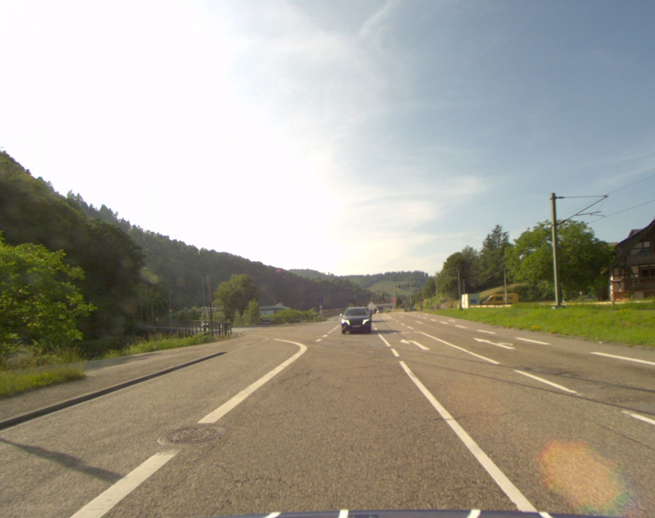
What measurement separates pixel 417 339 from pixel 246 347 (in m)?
8.16

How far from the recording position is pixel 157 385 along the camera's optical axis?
8747 mm

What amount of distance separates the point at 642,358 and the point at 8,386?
15385 millimetres

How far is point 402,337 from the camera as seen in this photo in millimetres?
19326

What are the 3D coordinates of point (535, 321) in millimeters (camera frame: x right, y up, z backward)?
(12273, -3708, -22000)

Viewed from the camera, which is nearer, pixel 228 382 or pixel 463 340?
pixel 228 382

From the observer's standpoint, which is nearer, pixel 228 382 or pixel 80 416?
pixel 80 416

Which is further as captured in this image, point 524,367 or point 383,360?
point 383,360

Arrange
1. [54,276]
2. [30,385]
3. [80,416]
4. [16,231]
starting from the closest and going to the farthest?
[80,416], [30,385], [54,276], [16,231]

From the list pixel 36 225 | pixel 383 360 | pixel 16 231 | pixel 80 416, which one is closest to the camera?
pixel 80 416

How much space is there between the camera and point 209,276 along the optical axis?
124 feet

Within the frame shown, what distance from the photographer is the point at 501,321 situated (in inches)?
1023

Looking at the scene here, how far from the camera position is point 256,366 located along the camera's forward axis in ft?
38.9

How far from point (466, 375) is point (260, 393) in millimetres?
4818

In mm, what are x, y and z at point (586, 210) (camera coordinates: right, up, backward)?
(16146, 2914, -24076)

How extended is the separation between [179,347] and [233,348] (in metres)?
4.06

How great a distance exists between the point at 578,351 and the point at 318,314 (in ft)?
130

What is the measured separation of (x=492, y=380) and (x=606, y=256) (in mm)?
52611

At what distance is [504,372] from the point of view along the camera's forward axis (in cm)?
900

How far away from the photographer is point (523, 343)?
1492cm

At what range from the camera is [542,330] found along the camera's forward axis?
18938 millimetres

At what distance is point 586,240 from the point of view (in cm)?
4966

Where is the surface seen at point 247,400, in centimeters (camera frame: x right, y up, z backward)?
(-149, -269, -715)
